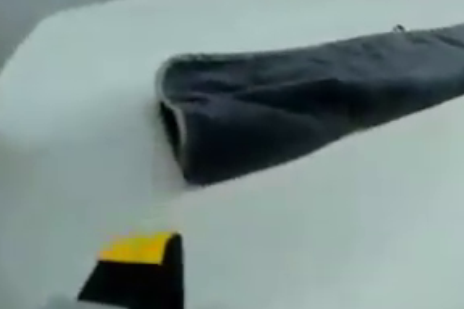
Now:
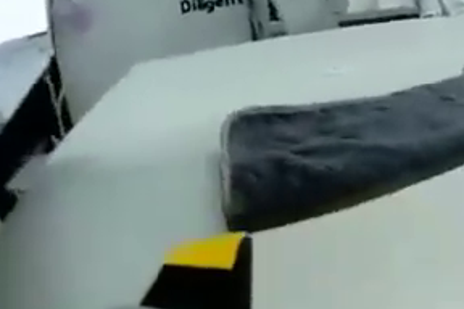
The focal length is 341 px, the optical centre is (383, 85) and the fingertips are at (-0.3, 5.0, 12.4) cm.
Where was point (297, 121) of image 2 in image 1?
[231, 69]
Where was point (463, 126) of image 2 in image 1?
[398, 82]
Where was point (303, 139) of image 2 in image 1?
[241, 86]
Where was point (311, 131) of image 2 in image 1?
[248, 79]
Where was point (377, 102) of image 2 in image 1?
[310, 53]
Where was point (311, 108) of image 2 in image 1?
[244, 57]
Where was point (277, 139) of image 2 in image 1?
[215, 86]
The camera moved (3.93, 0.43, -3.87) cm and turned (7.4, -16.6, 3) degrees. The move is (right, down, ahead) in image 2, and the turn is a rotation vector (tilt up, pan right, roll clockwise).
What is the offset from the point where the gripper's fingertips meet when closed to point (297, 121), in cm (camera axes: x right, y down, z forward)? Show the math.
In image 1: (231, 69)
Lens distortion: too large to triangulate
Depth ≈ 32.9 cm
Right of the camera ≈ -8.6 cm
Down from the camera ≈ 3.6 cm
From the fingertips = (right, down, depth) - fingertips = (-8.6, 3.6, 32.9) - (-0.3, 5.0, 12.4) = (-8.3, -1.4, 20.5) cm
Between the fingers? no
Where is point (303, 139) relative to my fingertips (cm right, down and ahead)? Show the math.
In image 1: (241, 86)
Lens distortion: too large to triangulate
Depth ≈ 29.4 cm
Right of the camera ≈ -7.1 cm
Down from the camera ≈ 4.8 cm
From the fingertips = (right, down, depth) - fingertips = (-7.1, 4.8, 29.4) - (-0.3, 5.0, 12.4) = (-6.8, -0.2, 17.0) cm
Between the fingers? no
